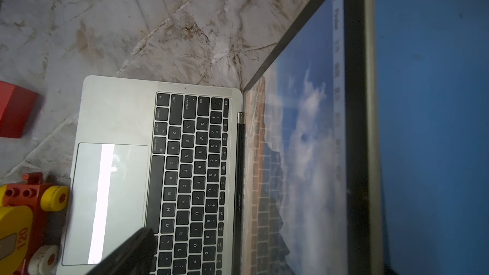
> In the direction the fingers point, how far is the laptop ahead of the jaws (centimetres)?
13.8 centimeters forward.
